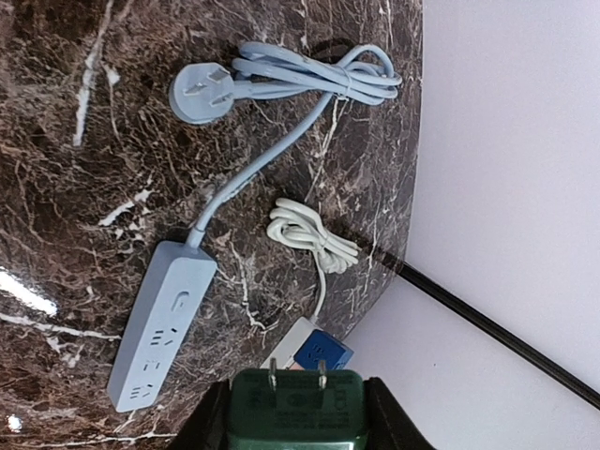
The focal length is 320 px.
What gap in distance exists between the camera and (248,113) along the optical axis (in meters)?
0.22

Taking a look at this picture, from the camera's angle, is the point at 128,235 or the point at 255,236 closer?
the point at 128,235

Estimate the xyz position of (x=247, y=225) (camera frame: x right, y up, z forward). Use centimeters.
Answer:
(-3.9, 0.0, 28.4)

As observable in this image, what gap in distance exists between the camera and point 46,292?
0.16m

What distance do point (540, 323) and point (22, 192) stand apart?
90.3cm

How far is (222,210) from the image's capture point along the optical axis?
252 mm

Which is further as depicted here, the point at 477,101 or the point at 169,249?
the point at 477,101

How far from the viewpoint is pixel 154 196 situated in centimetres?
19.9

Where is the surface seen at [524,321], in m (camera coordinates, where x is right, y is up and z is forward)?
(0.574, -0.235, 0.628)

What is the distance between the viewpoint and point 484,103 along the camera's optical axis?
1.228 ft

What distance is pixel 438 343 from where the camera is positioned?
0.77 metres

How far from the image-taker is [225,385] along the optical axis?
0.09 meters

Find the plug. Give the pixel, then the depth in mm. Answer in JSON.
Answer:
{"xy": [297, 408], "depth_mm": 79}

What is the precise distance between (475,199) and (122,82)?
56.7 cm

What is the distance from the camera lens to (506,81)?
323mm

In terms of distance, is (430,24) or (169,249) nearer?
(169,249)

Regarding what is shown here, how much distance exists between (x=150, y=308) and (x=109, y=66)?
0.527 feet

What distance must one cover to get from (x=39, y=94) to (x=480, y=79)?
1.522ft
